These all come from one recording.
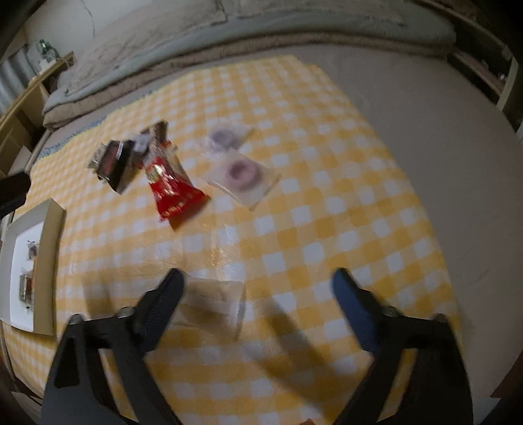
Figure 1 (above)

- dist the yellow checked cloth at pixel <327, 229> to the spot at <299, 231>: 0.028m
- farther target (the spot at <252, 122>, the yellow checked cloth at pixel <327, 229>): the spot at <252, 122>
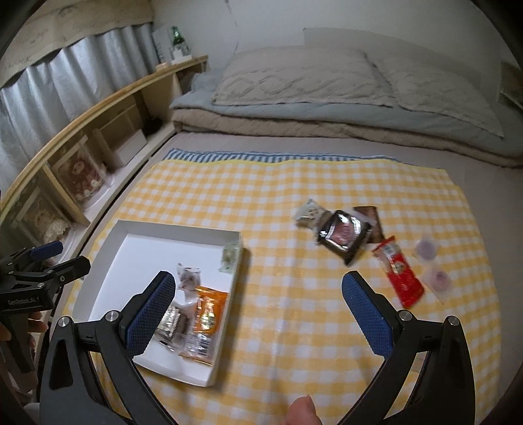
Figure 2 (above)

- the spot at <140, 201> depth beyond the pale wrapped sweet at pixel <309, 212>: 0.122m
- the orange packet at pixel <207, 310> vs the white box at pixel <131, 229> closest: the orange packet
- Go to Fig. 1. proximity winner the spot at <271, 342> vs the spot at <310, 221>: the spot at <271, 342>
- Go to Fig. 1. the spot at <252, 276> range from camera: 0.183m
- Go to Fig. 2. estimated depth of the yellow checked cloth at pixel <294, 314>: 0.284m
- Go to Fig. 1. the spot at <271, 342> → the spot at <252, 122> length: 0.280m
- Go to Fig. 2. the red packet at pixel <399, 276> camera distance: 0.259m
